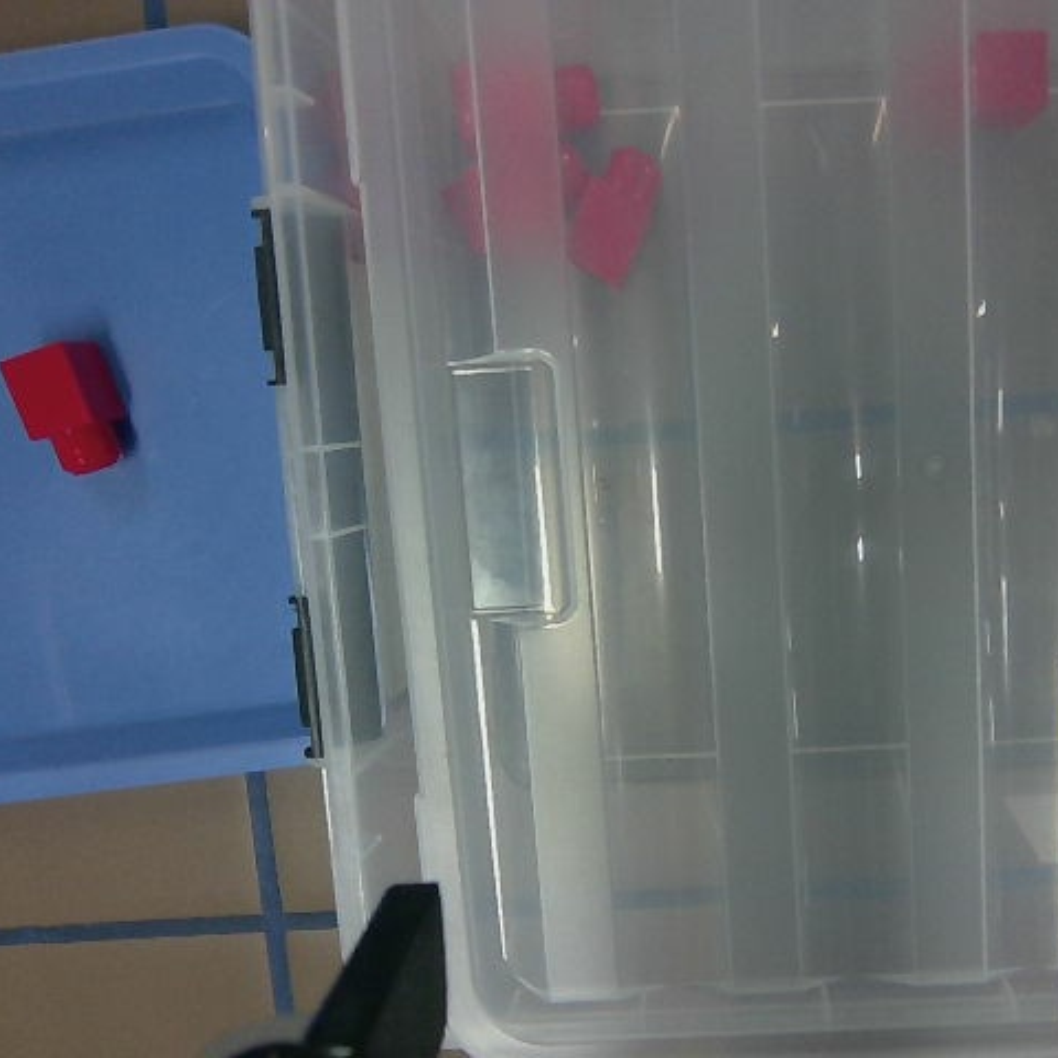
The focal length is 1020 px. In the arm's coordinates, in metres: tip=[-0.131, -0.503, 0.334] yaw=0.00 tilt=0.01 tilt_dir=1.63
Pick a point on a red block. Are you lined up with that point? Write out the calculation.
Red block: at (62, 386)
Spot straight below the gripper: (701, 584)
Gap right in the picture ≈ -0.282 m
Gap up in the picture ≈ 0.100 m
Picture right, in the arm's axes = (cos(yaw), sin(yaw)) = (cos(0.00), sin(0.00)) = (1.000, 0.000)
Picture up, in the arm's axes = (-sin(yaw), cos(yaw)) = (0.000, 1.000)
Move = gap right × picture right + gap up × picture up = -0.282 × (1.000, 0.000) + 0.100 × (0.000, 1.000) = (-0.282, 0.100) m
Target = tip + move = (-0.131, -0.503) + (-0.282, 0.100) = (-0.413, -0.403) m
Length of the move = √((-0.282)² + 0.100²) = 0.299 m
Lined up (within 0.02 m)? 0.299 ≥ 0.02, so no
